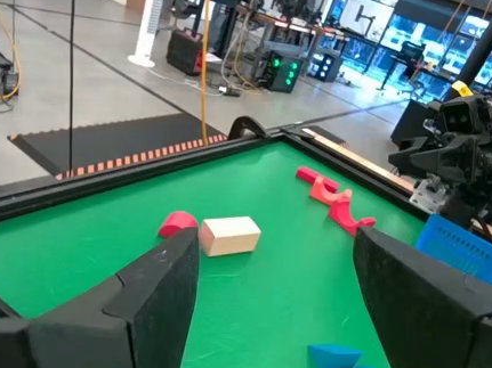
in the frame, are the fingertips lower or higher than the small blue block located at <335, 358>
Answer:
In the frame, the fingertips appear higher than the small blue block located at <335, 358>.
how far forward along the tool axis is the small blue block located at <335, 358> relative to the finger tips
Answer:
Roughly 5.5 in ahead of the tips.
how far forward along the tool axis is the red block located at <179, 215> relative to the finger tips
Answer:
Roughly 10.6 in ahead of the tips.
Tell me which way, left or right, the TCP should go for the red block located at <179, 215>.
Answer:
I'm going with left.
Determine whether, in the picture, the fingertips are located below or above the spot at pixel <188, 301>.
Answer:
In the picture, the fingertips are above the spot at pixel <188, 301>.
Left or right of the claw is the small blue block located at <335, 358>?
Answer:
It's right for the small blue block located at <335, 358>.
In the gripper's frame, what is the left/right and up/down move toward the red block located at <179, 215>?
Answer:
The in-plane displacement from the gripper axis to the red block located at <179, 215> amounts to 3.1 in left and 4.5 in down.
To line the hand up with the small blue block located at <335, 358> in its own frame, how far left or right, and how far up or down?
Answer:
The sideways and vertical offset from the gripper's axis to the small blue block located at <335, 358> is 2.6 in right and 7.2 in down.
